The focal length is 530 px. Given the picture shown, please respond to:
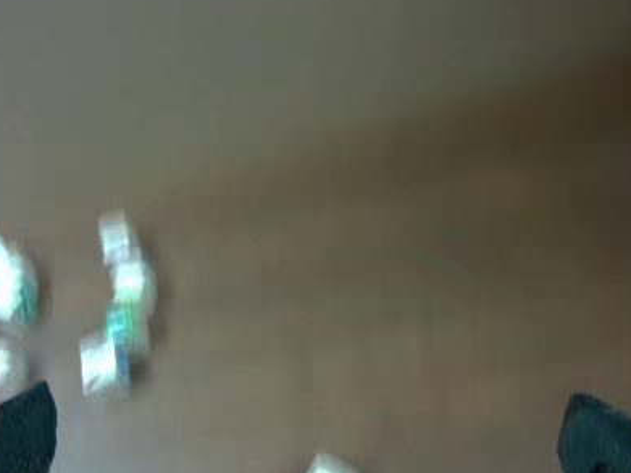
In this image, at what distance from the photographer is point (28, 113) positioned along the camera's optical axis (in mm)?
549

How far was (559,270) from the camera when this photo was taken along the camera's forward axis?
1.523 ft

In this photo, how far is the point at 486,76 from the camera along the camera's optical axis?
62.6cm

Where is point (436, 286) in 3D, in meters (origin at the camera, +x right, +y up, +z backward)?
(0.109, -0.045, -0.476)

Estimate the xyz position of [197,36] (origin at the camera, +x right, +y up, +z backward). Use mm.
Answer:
(-120, 204, -526)

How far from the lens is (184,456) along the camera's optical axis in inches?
16.28

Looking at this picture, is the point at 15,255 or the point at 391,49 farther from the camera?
the point at 15,255

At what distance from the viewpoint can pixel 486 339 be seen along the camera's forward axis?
43.2 centimetres

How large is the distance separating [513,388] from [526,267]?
0.395ft

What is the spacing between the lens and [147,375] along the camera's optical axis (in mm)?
471

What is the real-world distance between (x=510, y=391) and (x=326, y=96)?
0.372 metres

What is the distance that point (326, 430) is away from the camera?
0.405 meters

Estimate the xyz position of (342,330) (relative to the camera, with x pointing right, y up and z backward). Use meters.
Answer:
(0.024, -0.082, -0.464)

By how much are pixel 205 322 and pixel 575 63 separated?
533 millimetres

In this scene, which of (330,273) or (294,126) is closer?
(330,273)

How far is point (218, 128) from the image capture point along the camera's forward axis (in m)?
0.606

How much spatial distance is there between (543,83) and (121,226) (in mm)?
543

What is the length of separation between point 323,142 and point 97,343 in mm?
345

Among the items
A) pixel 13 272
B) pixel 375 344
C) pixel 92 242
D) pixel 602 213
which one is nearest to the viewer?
pixel 375 344

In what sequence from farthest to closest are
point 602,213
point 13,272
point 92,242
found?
1. point 92,242
2. point 13,272
3. point 602,213

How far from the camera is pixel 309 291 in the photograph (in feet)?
1.642

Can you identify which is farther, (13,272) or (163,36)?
(13,272)

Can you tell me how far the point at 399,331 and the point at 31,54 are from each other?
0.443 meters
